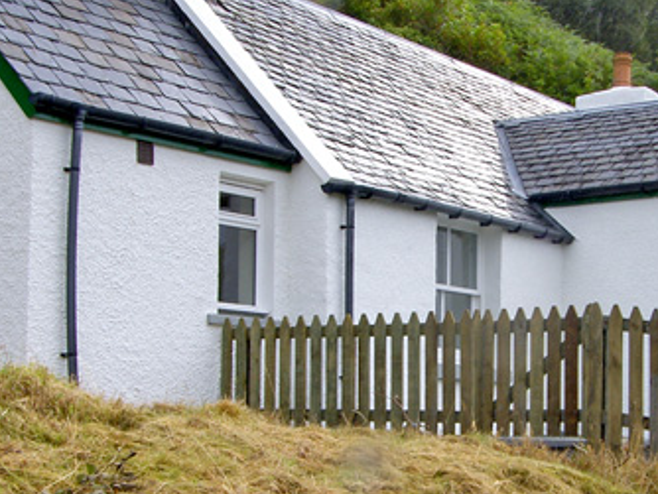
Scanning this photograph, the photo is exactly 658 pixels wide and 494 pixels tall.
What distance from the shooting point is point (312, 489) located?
6.63 metres

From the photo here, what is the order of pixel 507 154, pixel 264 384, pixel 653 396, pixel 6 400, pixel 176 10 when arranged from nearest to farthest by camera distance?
pixel 6 400, pixel 653 396, pixel 264 384, pixel 176 10, pixel 507 154

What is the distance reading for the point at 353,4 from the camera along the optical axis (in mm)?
33927

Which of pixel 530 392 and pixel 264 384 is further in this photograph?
pixel 264 384

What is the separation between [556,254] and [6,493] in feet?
37.2

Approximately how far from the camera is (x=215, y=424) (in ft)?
26.6

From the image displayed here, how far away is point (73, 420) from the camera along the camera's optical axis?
7.48 m

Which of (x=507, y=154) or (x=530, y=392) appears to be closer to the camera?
(x=530, y=392)

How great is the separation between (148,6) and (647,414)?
7756 millimetres

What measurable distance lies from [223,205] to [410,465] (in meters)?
5.93

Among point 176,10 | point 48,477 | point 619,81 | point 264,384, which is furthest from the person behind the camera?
point 619,81

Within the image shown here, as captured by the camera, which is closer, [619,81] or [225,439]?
[225,439]

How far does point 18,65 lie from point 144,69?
74.3 inches

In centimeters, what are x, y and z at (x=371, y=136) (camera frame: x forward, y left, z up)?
(1437, -52, 135)

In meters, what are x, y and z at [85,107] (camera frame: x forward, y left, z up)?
(10.93, 2.24, 1.29)

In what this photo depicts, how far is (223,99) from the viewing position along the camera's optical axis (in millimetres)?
13151

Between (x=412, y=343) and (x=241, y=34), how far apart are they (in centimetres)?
567

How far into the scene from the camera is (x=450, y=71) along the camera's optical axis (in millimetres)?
19928

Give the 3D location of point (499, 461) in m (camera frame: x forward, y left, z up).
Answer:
(7.87, -1.16, -1.46)

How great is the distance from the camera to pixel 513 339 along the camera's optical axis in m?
10.6

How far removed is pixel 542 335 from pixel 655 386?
109cm

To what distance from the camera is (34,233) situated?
34.9ft

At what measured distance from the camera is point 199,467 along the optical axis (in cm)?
675
